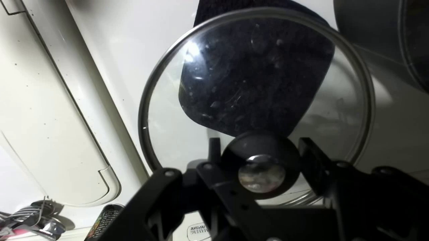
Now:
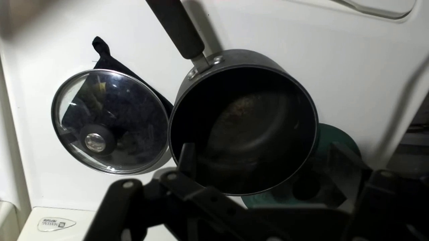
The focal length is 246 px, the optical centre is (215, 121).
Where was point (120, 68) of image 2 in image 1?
out of view
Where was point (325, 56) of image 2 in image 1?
out of view
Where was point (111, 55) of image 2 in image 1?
out of view
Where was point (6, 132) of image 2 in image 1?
[119, 137]
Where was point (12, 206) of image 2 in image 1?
hidden
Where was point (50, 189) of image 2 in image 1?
hidden
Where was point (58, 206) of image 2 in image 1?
hidden
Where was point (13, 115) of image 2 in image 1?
[120, 113]
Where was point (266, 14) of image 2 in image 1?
out of view
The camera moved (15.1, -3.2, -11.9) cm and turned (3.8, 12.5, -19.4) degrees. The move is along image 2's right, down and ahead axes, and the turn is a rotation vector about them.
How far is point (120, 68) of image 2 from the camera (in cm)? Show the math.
In image 1: out of view, so can't triangulate
Estimated depth ≈ 37.0 cm
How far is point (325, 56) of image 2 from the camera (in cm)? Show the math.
In image 1: out of view, so can't triangulate
Estimated depth ≈ 38.3 cm
